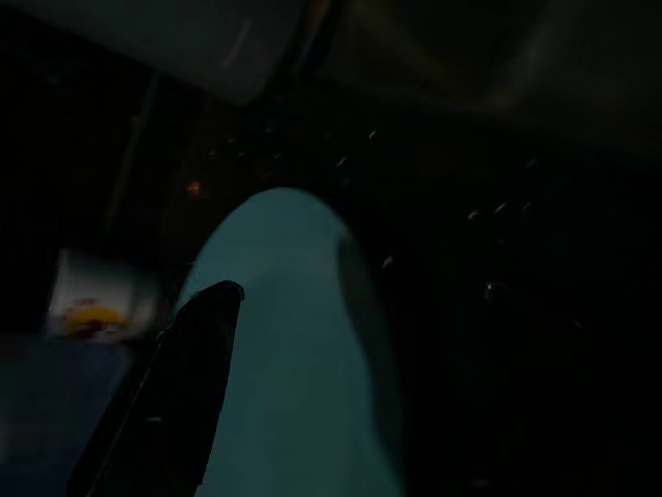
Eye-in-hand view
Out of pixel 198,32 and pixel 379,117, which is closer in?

Pixel 379,117.

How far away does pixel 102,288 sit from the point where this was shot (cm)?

37.2 cm.

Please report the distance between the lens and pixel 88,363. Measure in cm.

35.9 cm.

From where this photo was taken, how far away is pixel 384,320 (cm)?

15.0 cm.

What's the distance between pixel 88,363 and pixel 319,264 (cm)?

28.2 cm.

